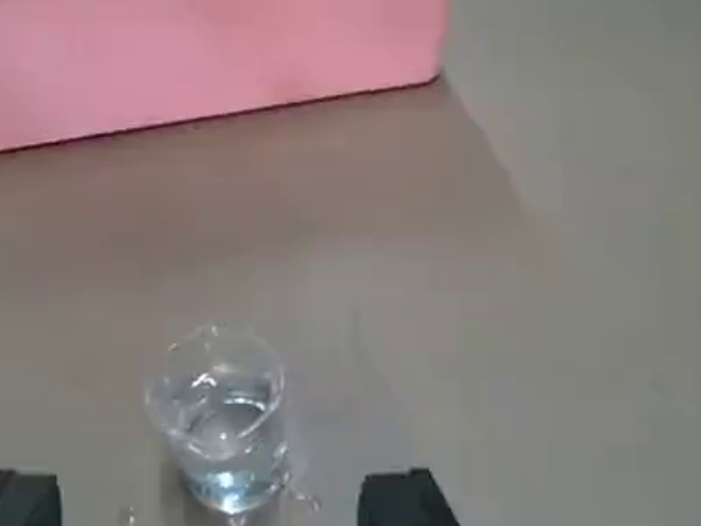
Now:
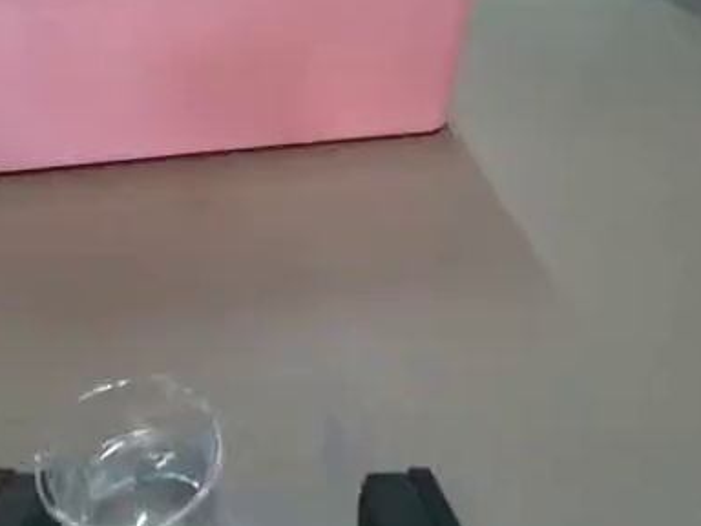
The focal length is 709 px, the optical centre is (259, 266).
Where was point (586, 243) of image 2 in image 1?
[559, 180]
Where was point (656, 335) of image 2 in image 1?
[613, 256]
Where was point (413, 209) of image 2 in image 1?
[410, 157]
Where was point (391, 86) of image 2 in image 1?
[386, 46]
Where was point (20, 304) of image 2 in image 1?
[85, 261]
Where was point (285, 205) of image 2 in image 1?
[299, 160]
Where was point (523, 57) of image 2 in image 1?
[506, 1]
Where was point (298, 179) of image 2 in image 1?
[308, 135]
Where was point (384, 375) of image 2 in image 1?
[392, 302]
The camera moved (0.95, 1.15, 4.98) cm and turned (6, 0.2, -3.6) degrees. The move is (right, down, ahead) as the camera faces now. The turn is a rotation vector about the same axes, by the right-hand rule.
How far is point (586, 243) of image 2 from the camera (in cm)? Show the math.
Match in image 1: (559, 180)
Lens distortion: small
Without the rotation = (559, 180) rotated by (-6, -0.2, 3.6) degrees = (557, 273)
Shift in y = 273 - 243 = 30 px
Pixels from centre = 273 - 266 = 7 px
Depth = (focal length * move down - pixels from centre * move ahead) / shift = (709 * 1.15 - 7 * 4.98) / 30 = (815.35 - 34.86) / 30 = 780.49 / 30 = 26.0 cm
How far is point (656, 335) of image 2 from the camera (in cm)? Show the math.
Match in image 1: (613, 256)
Lens distortion: small
Without the rotation = (613, 256) rotated by (-6, -0.2, 3.6) degrees = (609, 353)
Shift in x = 609 - 656 = -47 px
Pixels from centre = 609 - 259 = 350 px
Depth = (focal length * move right - pixels from centre * move ahead) / shift = (709 * 0.95 - 350 * 4.98) / (-47) = (673.55 - 1743) / (-47) = -1069.45 / (-47) = 22.8 cm
